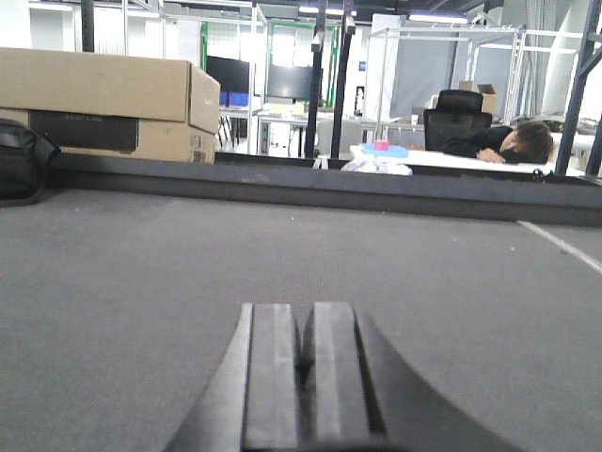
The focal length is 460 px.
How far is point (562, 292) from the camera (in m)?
0.63
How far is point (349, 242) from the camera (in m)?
0.77
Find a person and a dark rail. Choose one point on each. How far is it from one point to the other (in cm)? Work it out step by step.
Person: at (513, 141), depth ≈ 235.7 cm
Dark rail: at (301, 188), depth ≈ 99.1 cm
Difference across the image ≈ 111.0 cm
Depth difference = 235.7 - 99.1 = 136.6 cm
Total distance = √(difference across the image² + depth difference²) = √(111.0² + 136.6²) = 176.0 cm
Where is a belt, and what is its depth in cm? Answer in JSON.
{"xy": [142, 255], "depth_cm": 66.4}
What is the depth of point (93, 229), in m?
0.76
